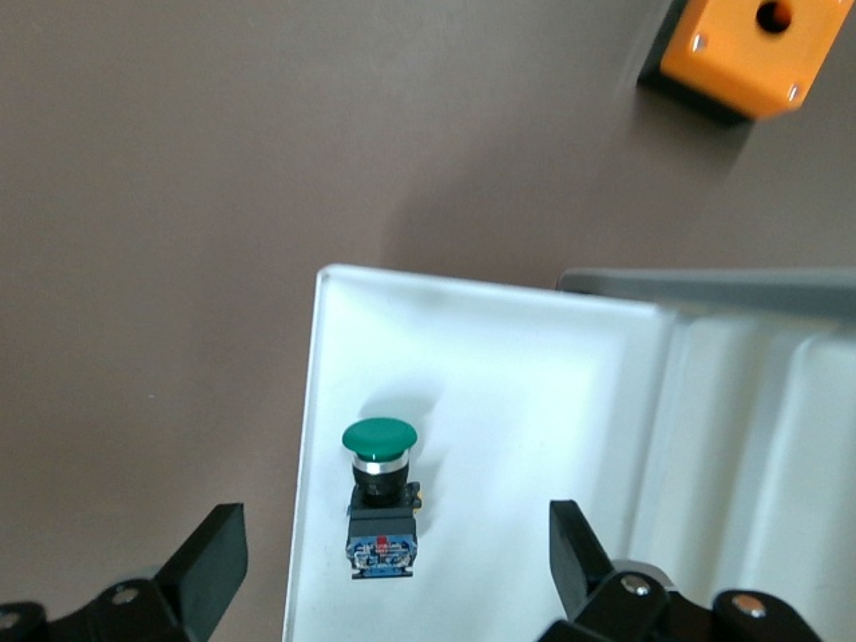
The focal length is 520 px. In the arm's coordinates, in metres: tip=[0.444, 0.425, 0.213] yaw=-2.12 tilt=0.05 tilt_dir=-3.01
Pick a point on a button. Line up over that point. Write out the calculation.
Button: pixel (377, 496)
Spot straight below the gripper: (401, 394)
Offset right in the picture ≈ -0.014 m
Offset up in the picture ≈ -0.048 m
Picture right, in the arm's axes = (cos(yaw), sin(yaw)) = (cos(-2.12), sin(-2.12)) = (-0.522, -0.853)
Picture up, in the arm's axes = (-sin(yaw), cos(yaw)) = (0.853, -0.522)
Move = offset right × picture right + offset up × picture up = -0.014 × (-0.522, -0.853) + (-0.048) × (0.853, -0.522) = (-0.034, 0.037) m
New position = tip + move = (0.444, 0.425) + (-0.034, 0.037) = (0.410, 0.462) m
Length of the move = √((-0.034)² + 0.037²) = 0.050 m
Already lined up (within 0.02 m)? 0.050 ≥ 0.02, so no
